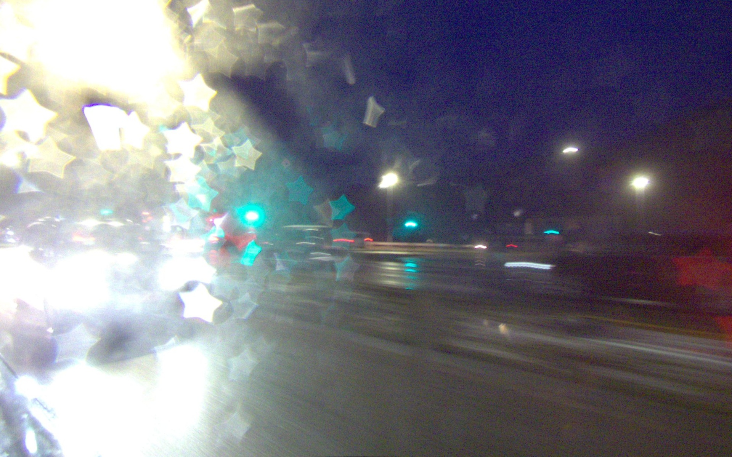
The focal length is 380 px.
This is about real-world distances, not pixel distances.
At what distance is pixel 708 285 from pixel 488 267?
10.1m

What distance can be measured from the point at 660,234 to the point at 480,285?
423 centimetres

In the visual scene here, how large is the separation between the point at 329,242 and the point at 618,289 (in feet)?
28.1

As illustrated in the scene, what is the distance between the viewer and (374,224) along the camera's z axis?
1747cm

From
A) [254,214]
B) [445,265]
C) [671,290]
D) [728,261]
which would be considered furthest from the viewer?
[254,214]

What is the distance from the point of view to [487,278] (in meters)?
11.7

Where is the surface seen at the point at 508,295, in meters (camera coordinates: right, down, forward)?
(3.32, 1.48, 8.51)

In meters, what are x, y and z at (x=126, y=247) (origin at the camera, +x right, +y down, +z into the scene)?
(-4.69, 0.40, 7.63)

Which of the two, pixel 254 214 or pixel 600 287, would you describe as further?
pixel 254 214

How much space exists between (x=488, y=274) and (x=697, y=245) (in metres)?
6.65

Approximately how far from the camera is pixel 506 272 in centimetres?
1372

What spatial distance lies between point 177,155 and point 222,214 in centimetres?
495

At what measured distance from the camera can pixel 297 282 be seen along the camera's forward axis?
10264 mm

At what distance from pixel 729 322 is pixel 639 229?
1887mm

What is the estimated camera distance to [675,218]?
7.66 meters

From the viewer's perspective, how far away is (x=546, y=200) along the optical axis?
30.7 m

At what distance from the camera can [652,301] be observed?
22.4 feet

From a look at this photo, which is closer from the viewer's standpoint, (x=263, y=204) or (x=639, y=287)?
(x=639, y=287)

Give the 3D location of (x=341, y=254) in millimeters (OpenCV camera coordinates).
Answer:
(-670, 964, 13511)

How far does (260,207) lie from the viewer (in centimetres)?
2833

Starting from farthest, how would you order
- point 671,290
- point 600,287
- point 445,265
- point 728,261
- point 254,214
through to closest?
point 254,214
point 445,265
point 600,287
point 671,290
point 728,261

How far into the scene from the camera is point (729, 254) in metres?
6.16

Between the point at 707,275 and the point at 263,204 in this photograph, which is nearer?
the point at 707,275
